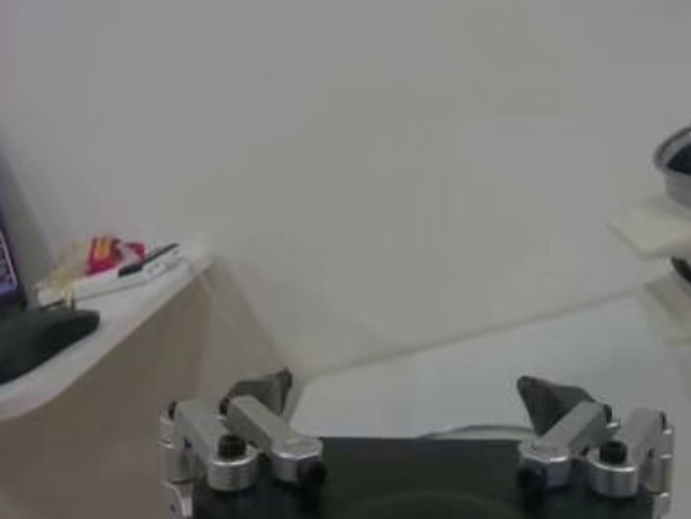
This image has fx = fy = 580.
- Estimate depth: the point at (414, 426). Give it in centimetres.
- 58.6 centimetres
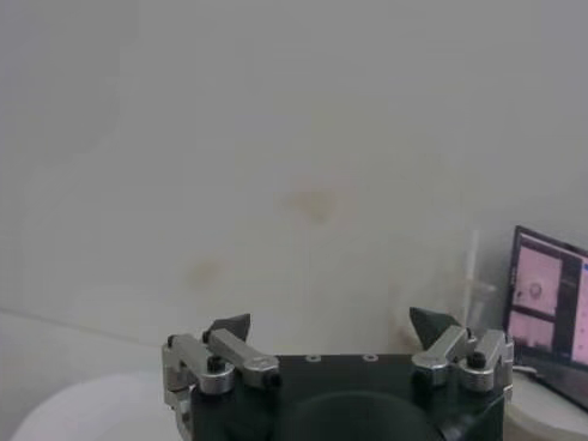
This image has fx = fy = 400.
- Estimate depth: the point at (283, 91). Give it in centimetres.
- 70.5 centimetres
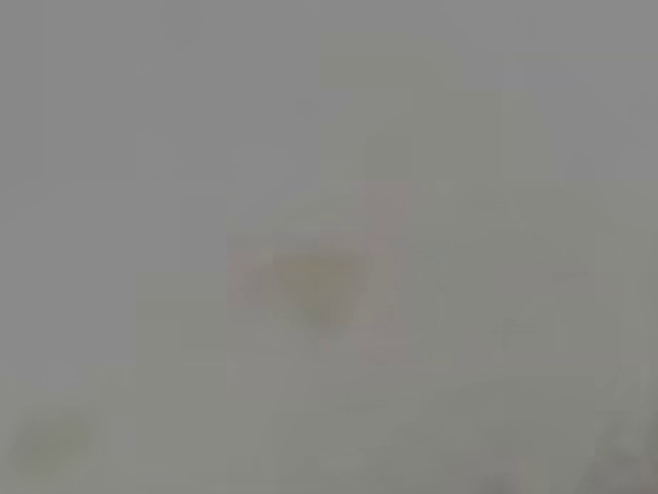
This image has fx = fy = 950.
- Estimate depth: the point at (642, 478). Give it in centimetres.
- 77.1 centimetres
